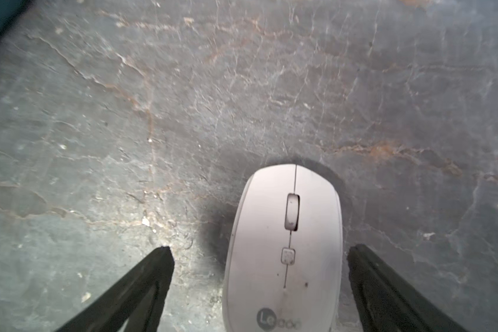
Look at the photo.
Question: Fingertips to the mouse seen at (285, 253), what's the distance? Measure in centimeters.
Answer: 1.2 cm

